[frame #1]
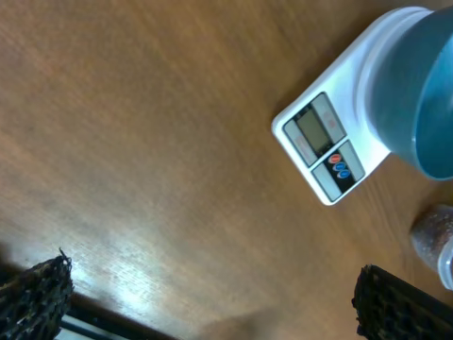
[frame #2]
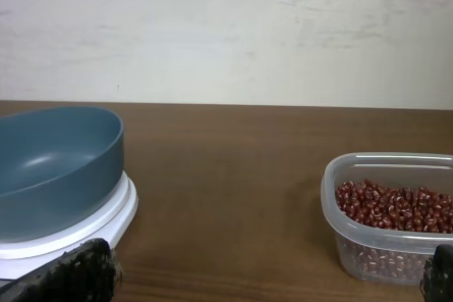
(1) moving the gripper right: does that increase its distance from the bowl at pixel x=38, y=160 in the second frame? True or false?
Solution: True
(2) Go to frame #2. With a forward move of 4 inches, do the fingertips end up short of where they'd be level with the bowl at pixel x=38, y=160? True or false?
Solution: True
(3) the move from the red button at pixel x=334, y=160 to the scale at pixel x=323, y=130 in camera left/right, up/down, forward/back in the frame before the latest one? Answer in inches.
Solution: Left 0.8 inches; up 1.2 inches; back 1.0 inches
